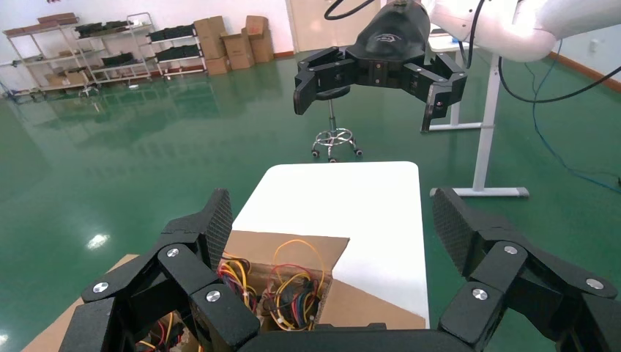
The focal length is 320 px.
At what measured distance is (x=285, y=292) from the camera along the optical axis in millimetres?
408

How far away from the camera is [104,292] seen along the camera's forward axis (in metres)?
0.09

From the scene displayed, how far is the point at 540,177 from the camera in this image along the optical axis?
2.07 metres

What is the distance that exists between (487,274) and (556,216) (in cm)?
213.1

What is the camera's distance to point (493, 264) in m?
0.09

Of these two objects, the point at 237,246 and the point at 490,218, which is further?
the point at 237,246

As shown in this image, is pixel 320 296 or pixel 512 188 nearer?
pixel 320 296

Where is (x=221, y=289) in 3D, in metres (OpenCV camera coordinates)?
(-0.025, 0.030, 0.088)

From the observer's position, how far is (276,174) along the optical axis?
1.23m

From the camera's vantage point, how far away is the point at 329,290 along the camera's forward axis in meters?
0.41

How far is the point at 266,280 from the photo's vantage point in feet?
1.48

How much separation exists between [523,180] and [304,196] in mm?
1698

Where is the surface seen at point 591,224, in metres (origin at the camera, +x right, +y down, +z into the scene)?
(1.498, 0.241, 1.688)

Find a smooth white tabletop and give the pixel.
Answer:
(351,213)

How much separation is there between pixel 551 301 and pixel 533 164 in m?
2.57

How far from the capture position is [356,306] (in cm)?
39.8

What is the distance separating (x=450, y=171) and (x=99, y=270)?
2.48 metres

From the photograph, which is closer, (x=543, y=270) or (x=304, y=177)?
(x=543, y=270)
